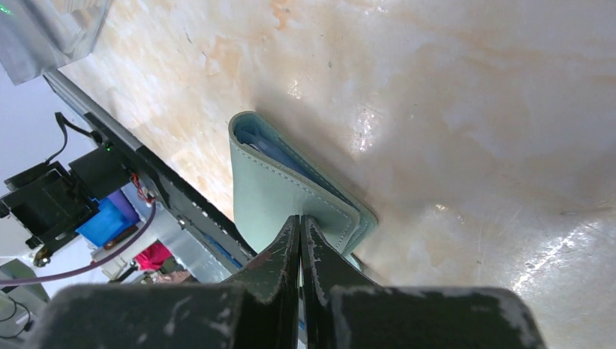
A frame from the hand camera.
Looking at this photo, is the spot at pixel <315, 194> or the spot at pixel <484, 26> farther from where the picture was taken? Answer: the spot at pixel <315, 194>
Depth reading at the spot at pixel <281, 281>? Answer: 7.6cm
The spot at pixel <522, 61> — depth? Answer: 6.5cm
Is distance camera to the spot at pixel <157, 46> smaller than 40cm? Answer: yes
